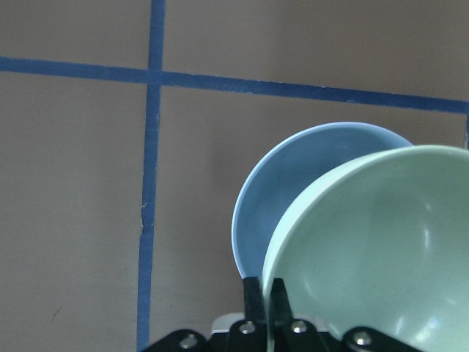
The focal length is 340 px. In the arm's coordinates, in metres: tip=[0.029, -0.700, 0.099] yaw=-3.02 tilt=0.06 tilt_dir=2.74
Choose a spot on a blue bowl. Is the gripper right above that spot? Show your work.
Blue bowl: pixel (293, 187)
Going straight down, the gripper lands at: (249, 244)
Offset right in the image ≈ 0.033 m
Offset up in the image ≈ 0.037 m
Image right, in the arm's axes = (cos(yaw), sin(yaw)) = (cos(-3.02), sin(-3.02)) = (-0.993, -0.121)
Image up, in the arm's axes = (-sin(yaw), cos(yaw)) = (0.121, -0.993)
Move = offset right × image right + offset up × image up = 0.033 × (-0.993, -0.121) + 0.037 × (0.121, -0.993) = (-0.028, -0.041) m
New position = tip + move = (0.029, -0.700) + (-0.028, -0.041) = (0.001, -0.741) m
Distance to move = √((-0.028)² + (-0.041)²) = 0.050 m
Lined up (within 0.02 m)? 0.050 ≥ 0.02, so no
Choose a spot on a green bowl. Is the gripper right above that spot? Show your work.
Green bowl: pixel (374, 250)
Going straight down, the gripper lands at: (249, 244)
Offset right in the image ≈ 0.064 m
Offset up in the image ≈ 0.012 m
Image right, in the arm's axes = (cos(yaw), sin(yaw)) = (cos(-3.02), sin(-3.02)) = (-0.993, -0.121)
Image up, in the arm's axes = (-sin(yaw), cos(yaw)) = (0.121, -0.993)
Move = offset right × image right + offset up × image up = 0.064 × (-0.993, -0.121) + 0.012 × (0.121, -0.993) = (-0.062, -0.020) m
New position = tip + move = (0.029, -0.700) + (-0.062, -0.020) = (-0.033, -0.720) m
Distance to move = √((-0.062)² + (-0.020)²) = 0.065 m
Lined up (within 0.02 m)? 0.065 ≥ 0.02, so no
